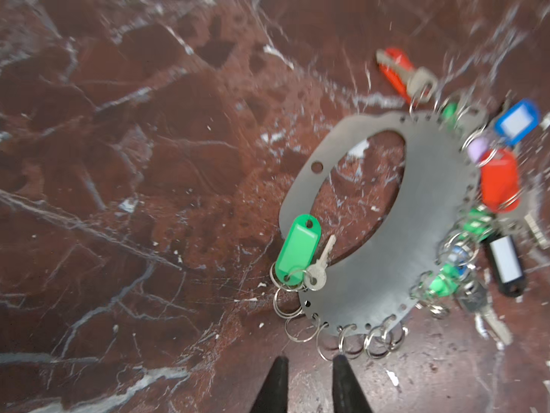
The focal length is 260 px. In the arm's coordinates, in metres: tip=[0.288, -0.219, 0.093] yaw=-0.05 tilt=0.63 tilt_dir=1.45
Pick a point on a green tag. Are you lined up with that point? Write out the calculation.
Green tag: at (298, 248)
Where the gripper would land if lowered vertically: (301, 324)
Error right in the picture ~ -0.002 m
Error up in the picture ~ 0.049 m
Picture right, in the arm's axes = (cos(yaw), sin(yaw)) = (cos(-0.05), sin(-0.05)) = (0.999, -0.050)
Picture up, in the arm's axes = (-sin(yaw), cos(yaw)) = (0.050, 0.999)
Move = error right * picture right + error up * picture up = -0.002 * (0.999, -0.050) + 0.049 * (0.050, 0.999) = (0.000, 0.049) m
New position = tip + move = (0.288, -0.219) + (0.000, 0.049) = (0.288, -0.170) m
Length of the move = sqrt(0.000**2 + 0.049**2) = 0.049 m
Lined up (within 0.02 m)? 0.049 >= 0.02, so no
